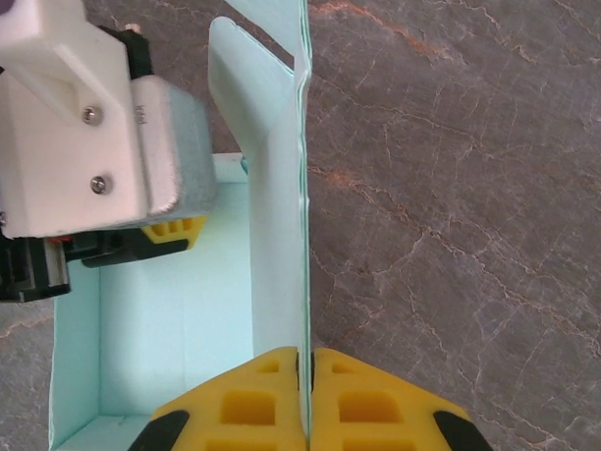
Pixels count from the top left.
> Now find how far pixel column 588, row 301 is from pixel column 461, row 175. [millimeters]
~107 mm
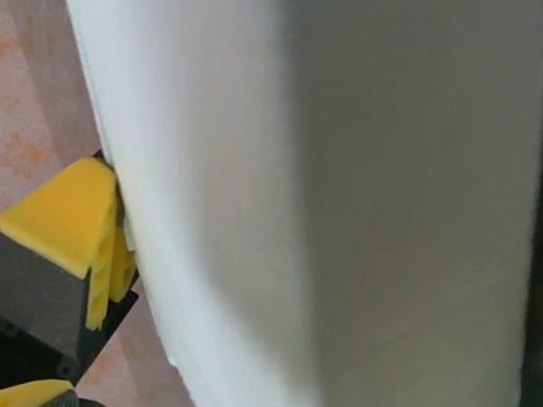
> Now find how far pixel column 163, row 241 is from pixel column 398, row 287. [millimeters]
~81 mm
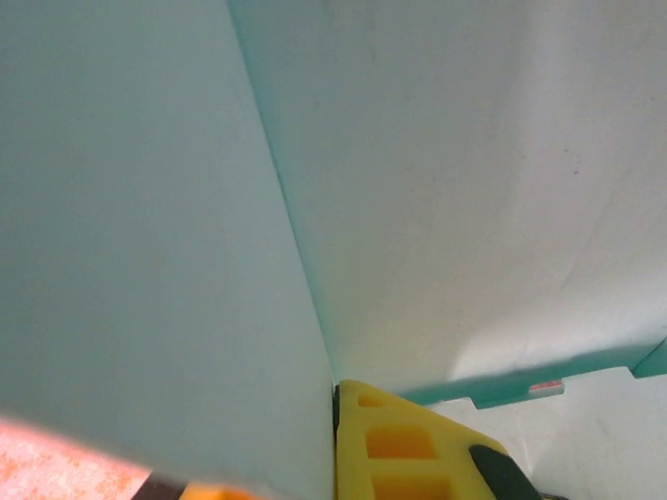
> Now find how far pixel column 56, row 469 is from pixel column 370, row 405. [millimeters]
~807 mm
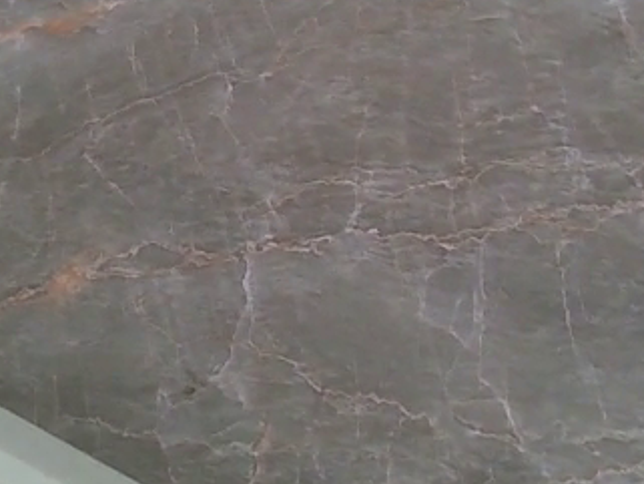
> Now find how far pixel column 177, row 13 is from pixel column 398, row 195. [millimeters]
~107 mm
